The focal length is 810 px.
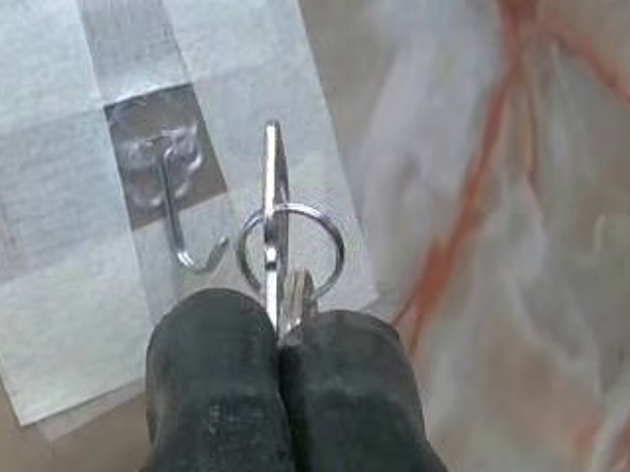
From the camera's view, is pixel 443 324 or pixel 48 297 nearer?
pixel 48 297

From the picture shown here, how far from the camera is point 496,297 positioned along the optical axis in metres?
0.248

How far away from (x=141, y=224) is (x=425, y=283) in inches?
3.63

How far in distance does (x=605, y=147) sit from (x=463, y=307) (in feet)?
0.273

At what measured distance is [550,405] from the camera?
279 millimetres

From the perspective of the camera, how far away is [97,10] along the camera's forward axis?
0.149m

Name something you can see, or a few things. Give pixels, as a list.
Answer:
- small key ring (289,251)

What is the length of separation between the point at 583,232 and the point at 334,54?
128 millimetres

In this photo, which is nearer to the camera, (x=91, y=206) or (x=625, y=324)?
(x=91, y=206)

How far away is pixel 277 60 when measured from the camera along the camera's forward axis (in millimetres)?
180

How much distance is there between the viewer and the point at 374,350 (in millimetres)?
87

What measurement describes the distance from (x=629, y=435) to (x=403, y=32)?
0.201 m

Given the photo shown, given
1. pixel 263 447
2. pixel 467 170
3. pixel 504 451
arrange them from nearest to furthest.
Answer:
pixel 263 447
pixel 467 170
pixel 504 451

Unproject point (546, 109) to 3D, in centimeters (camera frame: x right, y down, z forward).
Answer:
(6.7, -3.7, 25.3)

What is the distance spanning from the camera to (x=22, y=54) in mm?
140

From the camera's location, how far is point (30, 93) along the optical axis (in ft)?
0.466

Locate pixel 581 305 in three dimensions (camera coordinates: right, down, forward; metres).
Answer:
(0.089, 0.024, 0.284)

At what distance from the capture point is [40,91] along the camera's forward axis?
143 millimetres
